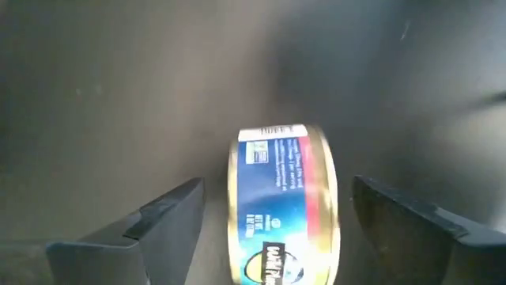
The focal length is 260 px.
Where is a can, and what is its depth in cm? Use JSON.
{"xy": [283, 221], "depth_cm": 9.6}
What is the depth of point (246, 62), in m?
0.19
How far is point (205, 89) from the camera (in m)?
0.19
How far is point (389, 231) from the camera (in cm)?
8.1
